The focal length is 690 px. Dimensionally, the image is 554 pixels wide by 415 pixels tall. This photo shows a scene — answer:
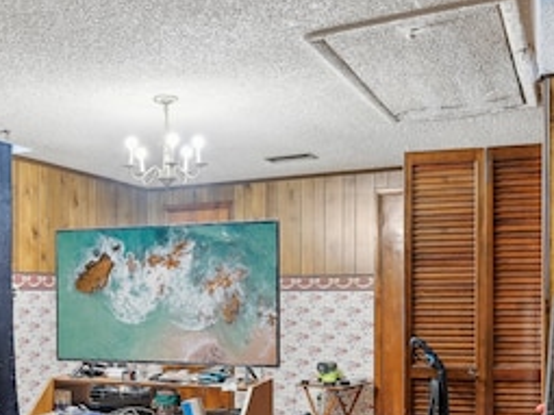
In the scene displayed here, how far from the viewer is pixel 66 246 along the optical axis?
11.4 ft

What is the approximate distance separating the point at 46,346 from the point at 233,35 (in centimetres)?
322

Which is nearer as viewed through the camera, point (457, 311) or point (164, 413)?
point (164, 413)

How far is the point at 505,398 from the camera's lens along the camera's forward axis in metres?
3.66

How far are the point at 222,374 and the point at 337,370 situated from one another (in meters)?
2.41

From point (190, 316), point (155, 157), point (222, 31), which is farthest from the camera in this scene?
point (155, 157)

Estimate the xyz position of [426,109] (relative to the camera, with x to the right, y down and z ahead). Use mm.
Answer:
(793, -512, 4018)

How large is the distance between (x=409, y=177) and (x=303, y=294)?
2272mm

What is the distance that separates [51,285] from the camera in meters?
5.16

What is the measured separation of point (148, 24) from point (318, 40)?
0.69 meters

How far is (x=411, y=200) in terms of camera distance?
389cm

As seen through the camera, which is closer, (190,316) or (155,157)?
(190,316)

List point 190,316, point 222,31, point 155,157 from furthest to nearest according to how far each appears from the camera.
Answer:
point 155,157 > point 190,316 > point 222,31

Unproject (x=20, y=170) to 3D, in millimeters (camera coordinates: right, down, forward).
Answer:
(-1902, -273, 4939)

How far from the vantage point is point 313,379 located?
228 inches

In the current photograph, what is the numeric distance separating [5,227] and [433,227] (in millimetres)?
2776

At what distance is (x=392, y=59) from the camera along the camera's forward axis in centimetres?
321

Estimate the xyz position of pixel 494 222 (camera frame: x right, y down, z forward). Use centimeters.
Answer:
(110, 10, 377)

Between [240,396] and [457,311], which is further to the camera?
[457,311]

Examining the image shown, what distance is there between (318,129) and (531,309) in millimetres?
1654

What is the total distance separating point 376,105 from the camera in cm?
390

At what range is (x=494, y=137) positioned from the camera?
4.97m

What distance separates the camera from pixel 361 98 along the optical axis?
383 cm
